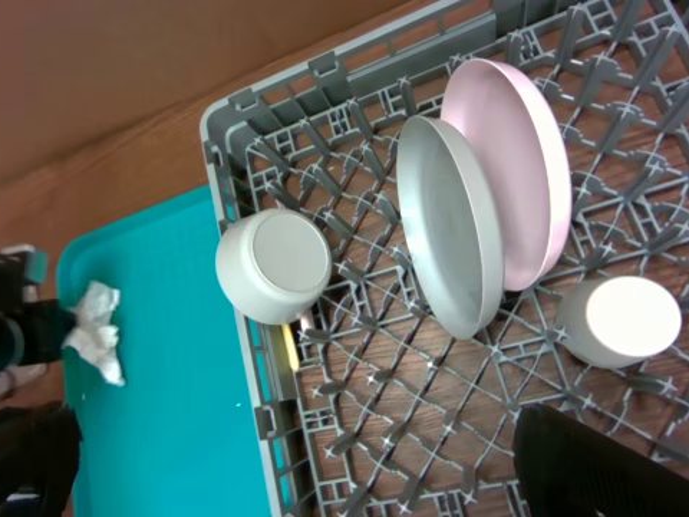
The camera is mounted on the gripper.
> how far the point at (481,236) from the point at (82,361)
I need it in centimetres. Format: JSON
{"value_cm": 55.5}
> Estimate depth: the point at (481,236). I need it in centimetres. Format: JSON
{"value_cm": 30.8}
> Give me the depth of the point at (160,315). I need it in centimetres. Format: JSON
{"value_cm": 58.3}
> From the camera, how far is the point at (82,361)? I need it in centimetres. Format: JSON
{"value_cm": 60.2}
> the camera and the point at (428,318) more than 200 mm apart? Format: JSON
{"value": true}
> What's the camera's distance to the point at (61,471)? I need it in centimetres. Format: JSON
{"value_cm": 8.4}
